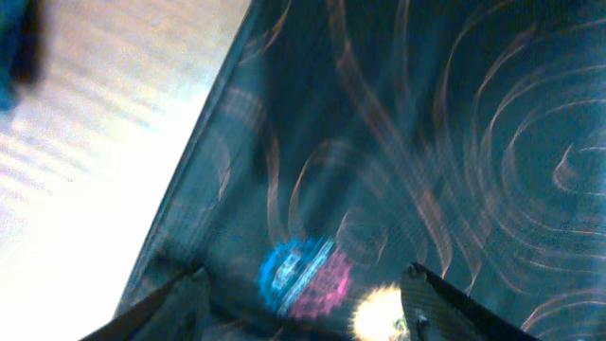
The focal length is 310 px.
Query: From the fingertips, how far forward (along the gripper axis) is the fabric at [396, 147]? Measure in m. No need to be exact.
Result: About 0.04m
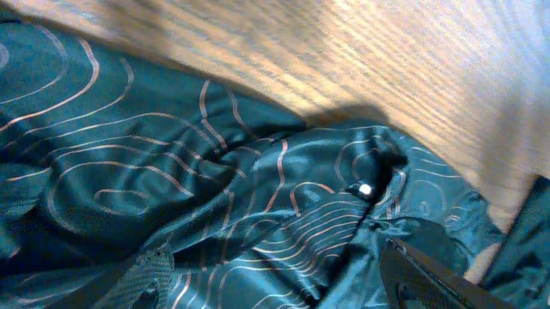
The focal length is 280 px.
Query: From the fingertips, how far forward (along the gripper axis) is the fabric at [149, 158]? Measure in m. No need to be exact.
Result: About 0.08m
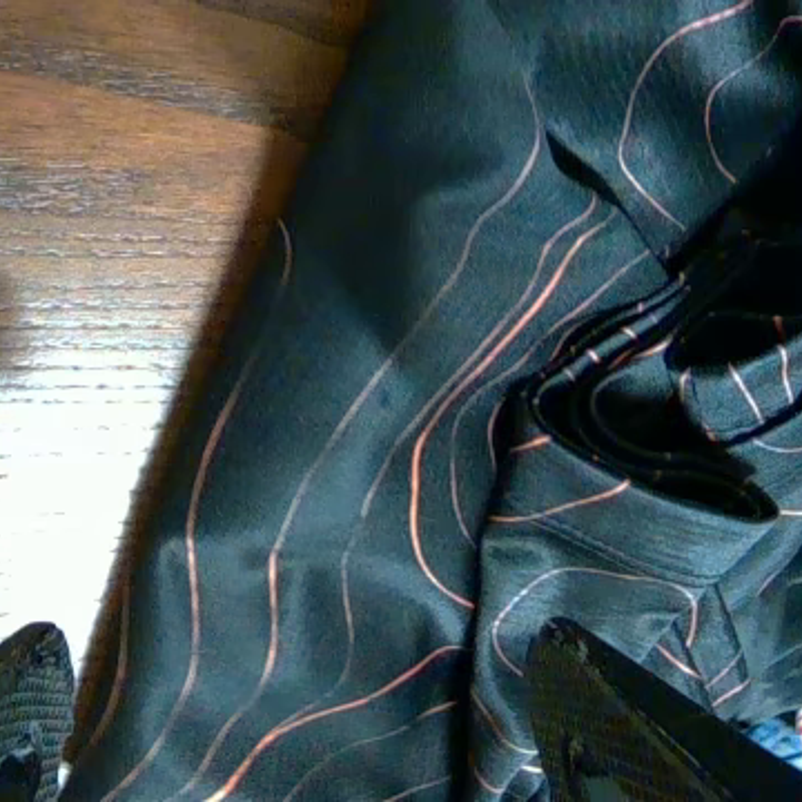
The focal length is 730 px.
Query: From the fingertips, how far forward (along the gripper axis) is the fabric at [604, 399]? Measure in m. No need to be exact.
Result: About 0.07m
